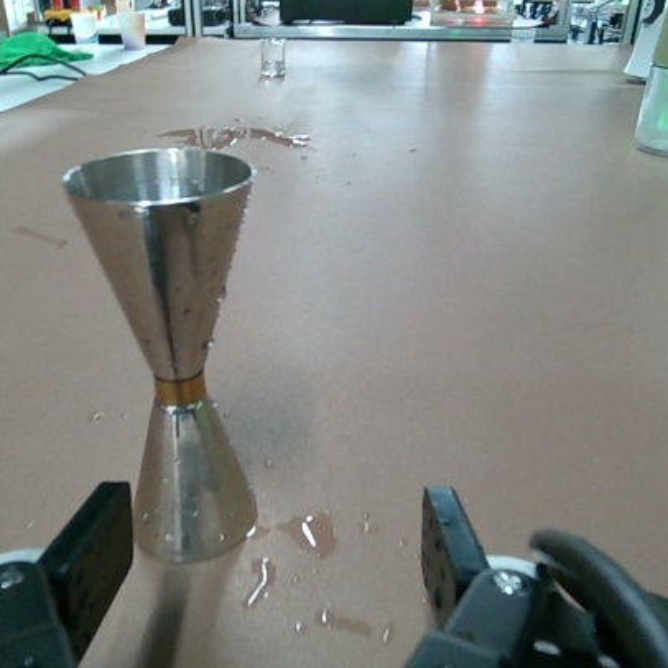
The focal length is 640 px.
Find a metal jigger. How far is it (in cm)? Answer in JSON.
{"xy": [158, 211], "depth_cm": 14.5}
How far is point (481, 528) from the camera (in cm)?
20.9
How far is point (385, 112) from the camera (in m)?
0.834
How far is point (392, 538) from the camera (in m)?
0.206
